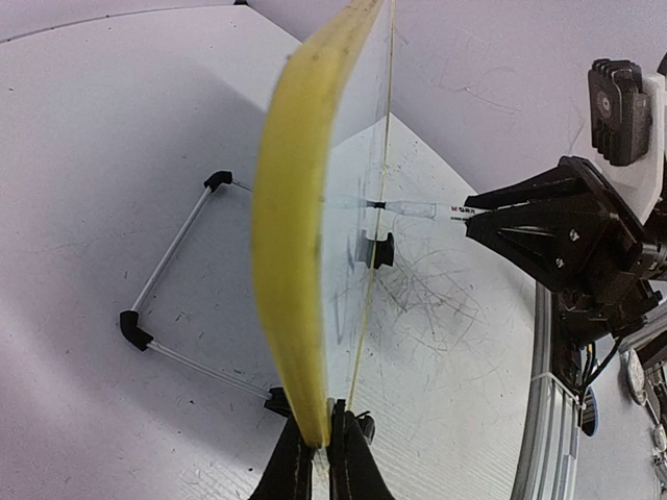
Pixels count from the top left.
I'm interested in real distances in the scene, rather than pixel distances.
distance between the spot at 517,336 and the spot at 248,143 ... 38 centimetres
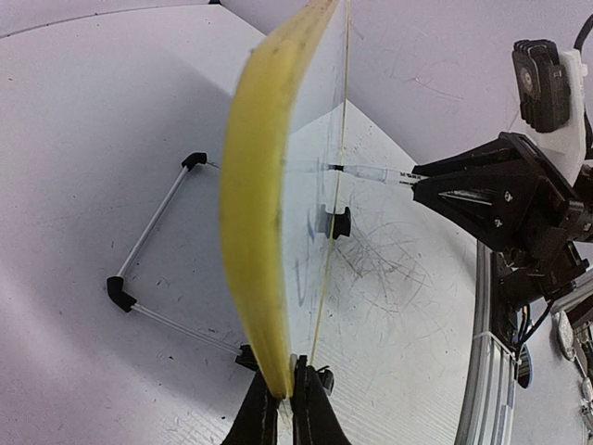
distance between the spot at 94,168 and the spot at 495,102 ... 60 centimetres
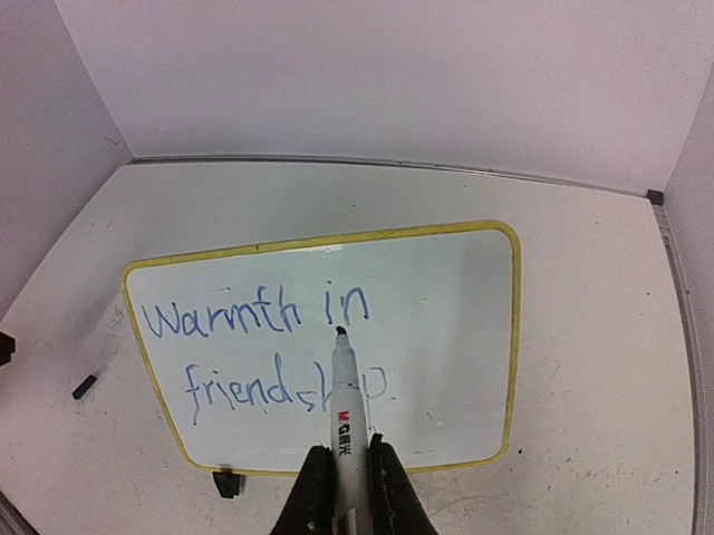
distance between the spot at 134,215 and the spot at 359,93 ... 47 centimetres
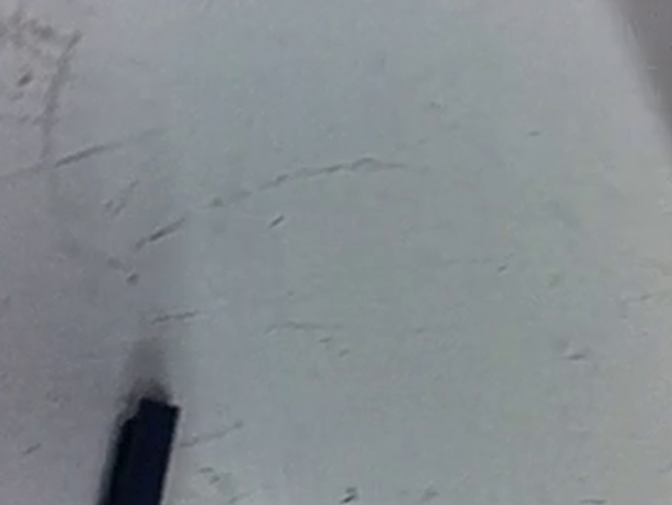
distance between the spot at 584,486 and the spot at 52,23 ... 22 centimetres
